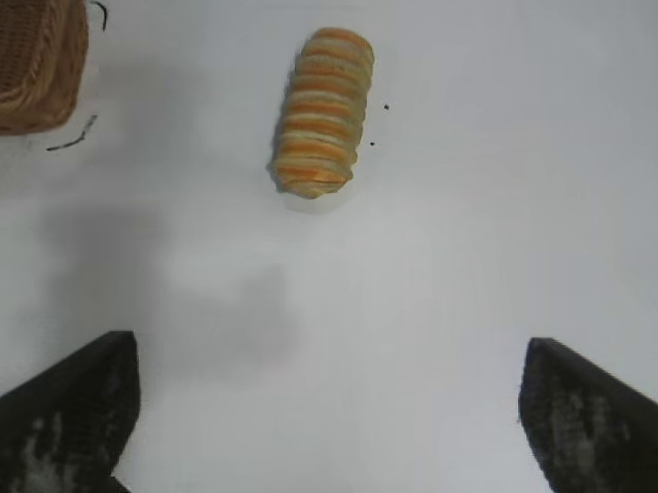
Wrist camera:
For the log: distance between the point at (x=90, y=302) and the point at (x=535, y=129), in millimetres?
308 millimetres
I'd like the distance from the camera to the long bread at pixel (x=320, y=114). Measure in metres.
0.312 metres
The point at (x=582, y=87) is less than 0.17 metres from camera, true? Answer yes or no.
No
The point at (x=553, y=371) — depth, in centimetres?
10.7 centimetres
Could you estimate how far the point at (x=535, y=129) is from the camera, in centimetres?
34.3 centimetres
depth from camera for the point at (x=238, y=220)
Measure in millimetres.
345 millimetres
